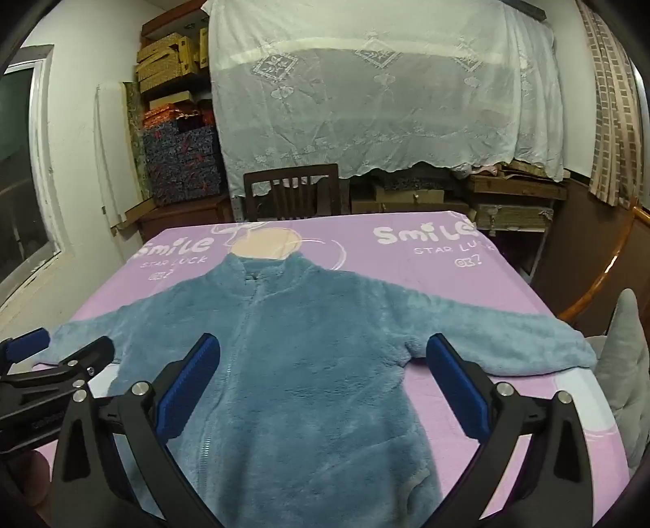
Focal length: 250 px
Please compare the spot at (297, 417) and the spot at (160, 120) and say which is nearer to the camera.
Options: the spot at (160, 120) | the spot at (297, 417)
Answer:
the spot at (297, 417)
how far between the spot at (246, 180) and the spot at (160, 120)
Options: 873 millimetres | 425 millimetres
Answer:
873 millimetres
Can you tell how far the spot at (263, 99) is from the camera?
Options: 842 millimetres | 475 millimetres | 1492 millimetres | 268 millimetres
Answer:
842 millimetres
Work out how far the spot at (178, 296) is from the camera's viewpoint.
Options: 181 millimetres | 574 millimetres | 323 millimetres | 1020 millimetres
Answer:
323 millimetres
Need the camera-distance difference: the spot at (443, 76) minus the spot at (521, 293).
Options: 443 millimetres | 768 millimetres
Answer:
443 millimetres
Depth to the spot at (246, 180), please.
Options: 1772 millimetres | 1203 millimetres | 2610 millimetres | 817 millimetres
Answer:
817 millimetres
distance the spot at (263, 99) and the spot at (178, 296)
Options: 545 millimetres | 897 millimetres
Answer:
897 millimetres
